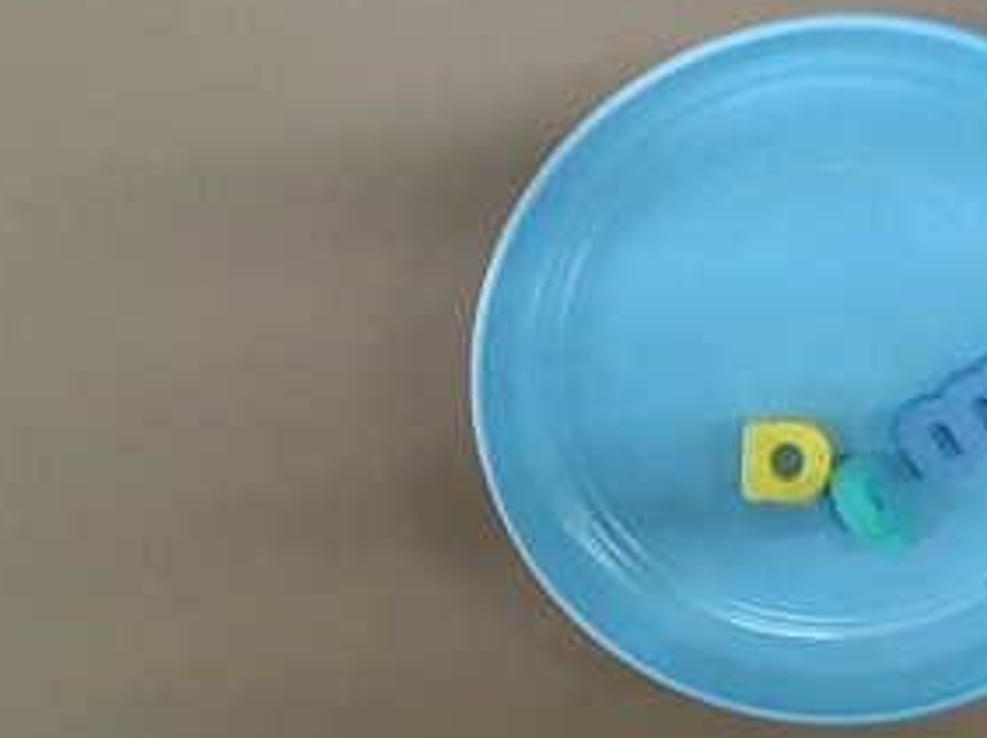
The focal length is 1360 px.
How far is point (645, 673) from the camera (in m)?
0.385
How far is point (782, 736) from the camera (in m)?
0.417
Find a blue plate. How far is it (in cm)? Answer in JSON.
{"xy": [820, 215], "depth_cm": 36.3}
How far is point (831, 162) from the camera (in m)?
0.359
